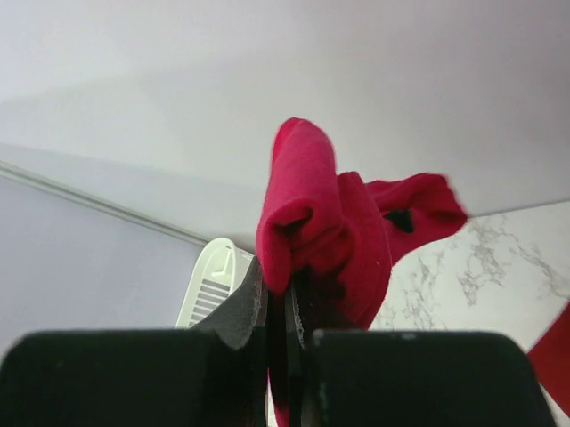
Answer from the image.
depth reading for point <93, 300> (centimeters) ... 92.8
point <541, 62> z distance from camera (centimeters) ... 27.3
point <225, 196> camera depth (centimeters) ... 72.0
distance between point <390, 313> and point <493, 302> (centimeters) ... 17.7
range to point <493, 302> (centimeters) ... 46.9
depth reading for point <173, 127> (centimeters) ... 50.2
